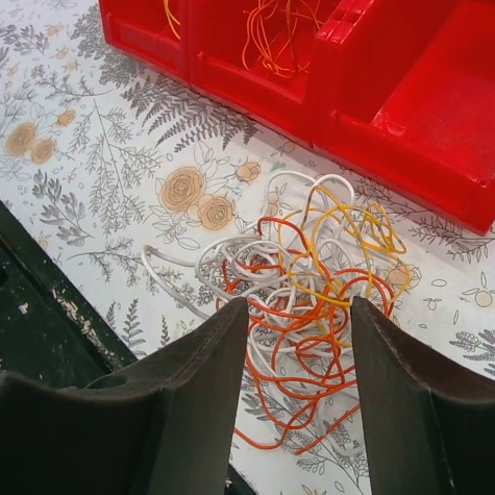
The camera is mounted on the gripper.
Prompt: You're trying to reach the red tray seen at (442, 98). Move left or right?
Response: Right

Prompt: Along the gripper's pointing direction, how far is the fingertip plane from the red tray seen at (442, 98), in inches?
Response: 7 in

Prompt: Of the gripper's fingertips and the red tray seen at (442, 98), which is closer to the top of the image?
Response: The red tray seen at (442, 98)

